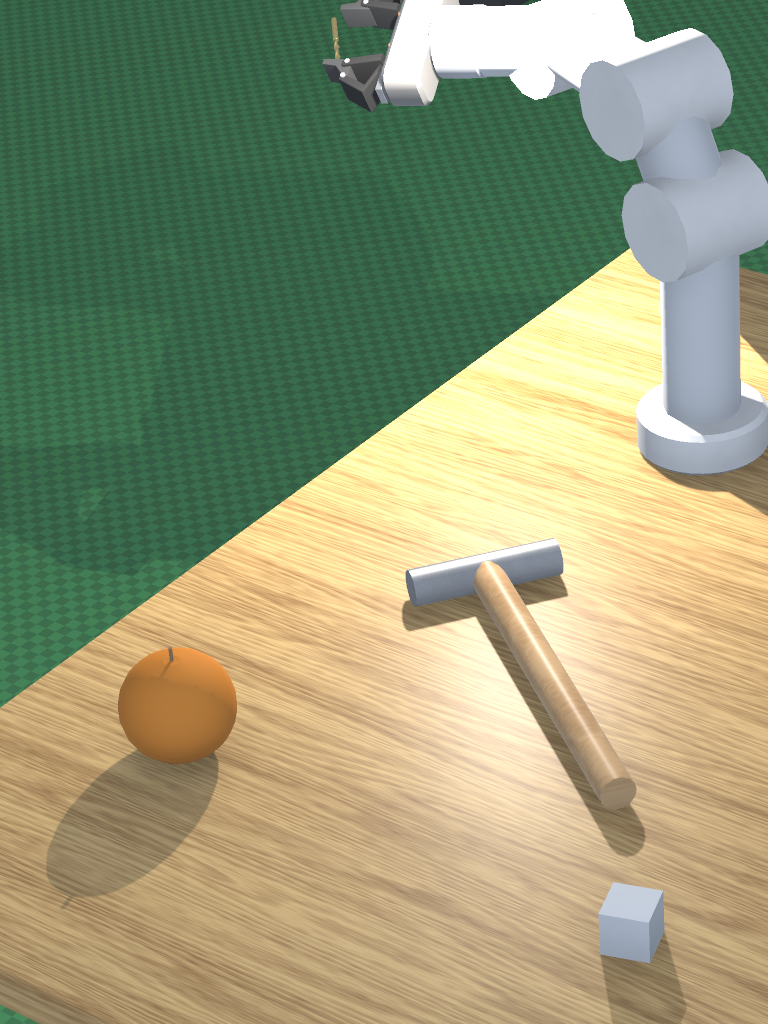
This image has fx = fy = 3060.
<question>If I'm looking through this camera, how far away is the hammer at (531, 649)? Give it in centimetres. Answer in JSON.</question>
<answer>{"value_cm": 208}</answer>
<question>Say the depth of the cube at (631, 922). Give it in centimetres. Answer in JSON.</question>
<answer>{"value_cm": 182}</answer>
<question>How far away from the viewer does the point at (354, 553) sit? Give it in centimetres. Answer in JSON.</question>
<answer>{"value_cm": 224}</answer>
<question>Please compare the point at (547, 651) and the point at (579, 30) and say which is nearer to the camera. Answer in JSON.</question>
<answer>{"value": "point at (547, 651)"}</answer>
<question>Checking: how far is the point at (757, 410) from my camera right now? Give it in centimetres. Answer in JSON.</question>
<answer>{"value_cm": 231}</answer>
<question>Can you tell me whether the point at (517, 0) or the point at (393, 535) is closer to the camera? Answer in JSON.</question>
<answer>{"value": "point at (393, 535)"}</answer>
